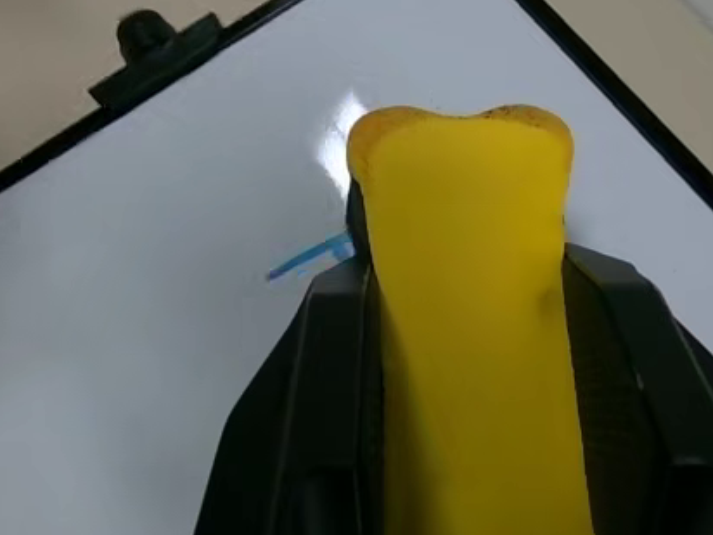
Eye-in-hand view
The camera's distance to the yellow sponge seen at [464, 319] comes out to 92 millimetres.
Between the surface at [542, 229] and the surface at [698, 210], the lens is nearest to the surface at [542, 229].
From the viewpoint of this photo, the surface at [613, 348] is 74 millimetres away.
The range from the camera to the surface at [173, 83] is 153 millimetres.
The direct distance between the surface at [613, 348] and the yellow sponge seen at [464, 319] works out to 23 millimetres.
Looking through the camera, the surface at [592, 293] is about 82 millimetres away.
